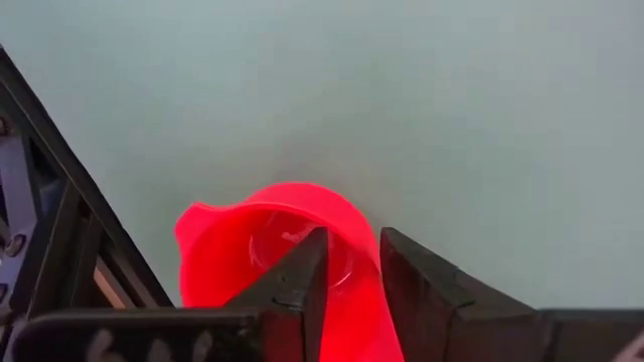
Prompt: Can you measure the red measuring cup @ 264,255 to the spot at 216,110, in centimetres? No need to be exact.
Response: Around 7cm

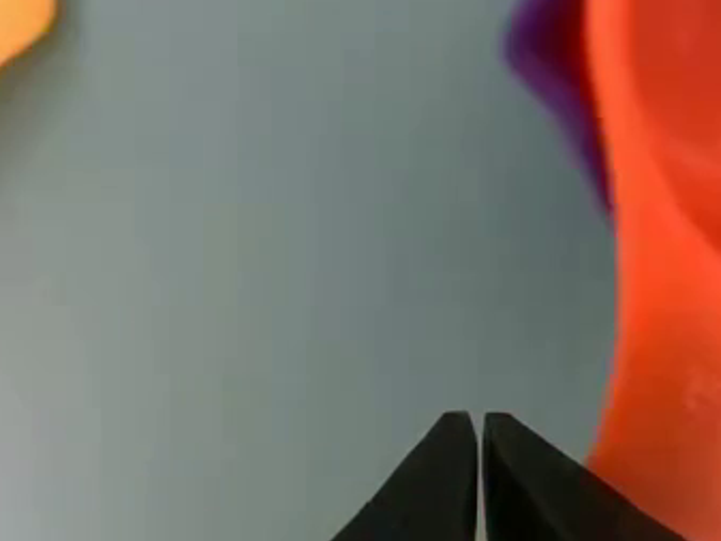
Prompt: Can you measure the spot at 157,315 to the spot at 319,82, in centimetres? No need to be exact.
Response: Around 6cm

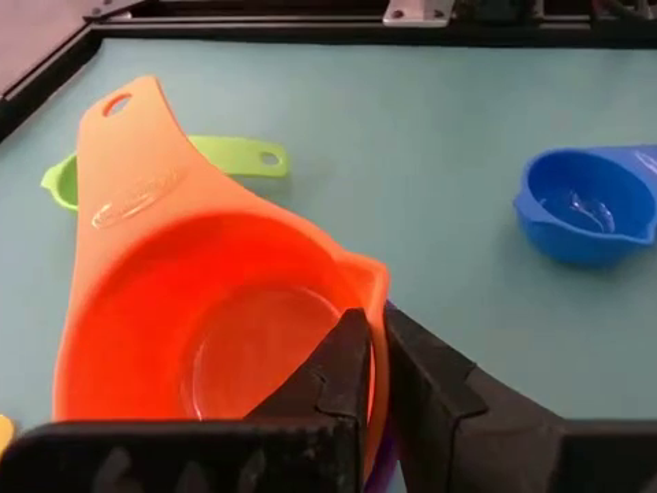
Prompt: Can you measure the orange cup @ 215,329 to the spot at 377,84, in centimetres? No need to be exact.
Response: Around 25cm

